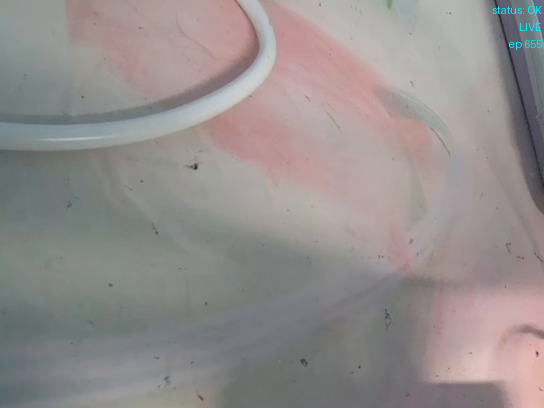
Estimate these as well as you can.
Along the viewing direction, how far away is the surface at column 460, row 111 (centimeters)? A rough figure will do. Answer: Close to 25 cm.
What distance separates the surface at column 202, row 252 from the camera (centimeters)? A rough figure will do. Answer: It's 16 cm away.
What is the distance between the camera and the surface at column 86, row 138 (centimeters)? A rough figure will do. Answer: 16 cm from the camera.
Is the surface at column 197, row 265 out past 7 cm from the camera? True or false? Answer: True.
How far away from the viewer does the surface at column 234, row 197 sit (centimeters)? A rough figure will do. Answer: 18 cm from the camera.
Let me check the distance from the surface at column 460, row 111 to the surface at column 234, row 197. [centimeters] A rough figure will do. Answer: They're about 15 cm apart.
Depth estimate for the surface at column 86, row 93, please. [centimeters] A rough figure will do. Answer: That's 17 cm.
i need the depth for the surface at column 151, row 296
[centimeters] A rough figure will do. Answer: 15 cm or so.
